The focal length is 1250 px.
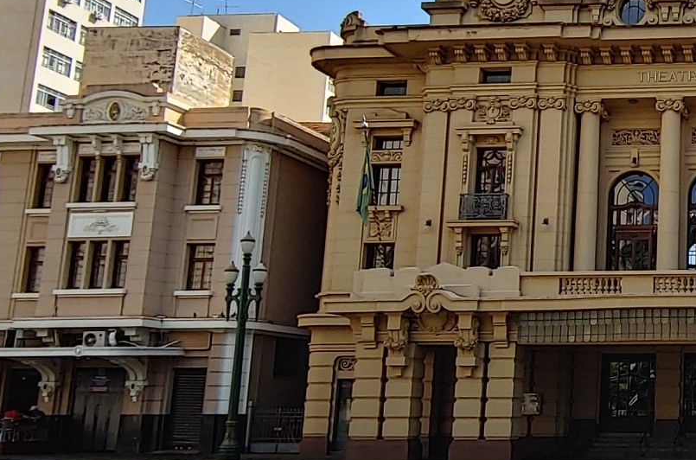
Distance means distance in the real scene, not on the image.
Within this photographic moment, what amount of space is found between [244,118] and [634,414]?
54.3 feet

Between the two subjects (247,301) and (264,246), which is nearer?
(247,301)

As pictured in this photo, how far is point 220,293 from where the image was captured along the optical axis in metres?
42.8

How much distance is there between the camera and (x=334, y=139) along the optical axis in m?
43.4

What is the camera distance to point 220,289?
42.9 m

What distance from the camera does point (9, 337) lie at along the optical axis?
4437 centimetres

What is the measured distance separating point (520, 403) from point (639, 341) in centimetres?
405

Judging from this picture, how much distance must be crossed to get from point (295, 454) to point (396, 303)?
21.8 ft

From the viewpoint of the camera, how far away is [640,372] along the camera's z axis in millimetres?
38173

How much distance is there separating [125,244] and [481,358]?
13.8m

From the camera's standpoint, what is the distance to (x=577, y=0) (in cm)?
3960

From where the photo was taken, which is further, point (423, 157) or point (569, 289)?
point (423, 157)

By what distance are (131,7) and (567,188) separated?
44.1m

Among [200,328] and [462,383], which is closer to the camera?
[462,383]

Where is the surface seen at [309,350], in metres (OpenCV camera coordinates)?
(-1.24, 4.05, 43.43)

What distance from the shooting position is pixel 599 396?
3816 centimetres

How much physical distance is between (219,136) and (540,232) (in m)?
11.8

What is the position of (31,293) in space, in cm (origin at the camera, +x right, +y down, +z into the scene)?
(-1043, 207, 4440)

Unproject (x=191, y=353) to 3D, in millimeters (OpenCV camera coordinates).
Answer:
(-5013, 4003, 42783)

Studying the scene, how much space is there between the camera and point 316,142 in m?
46.8

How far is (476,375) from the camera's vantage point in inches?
1419
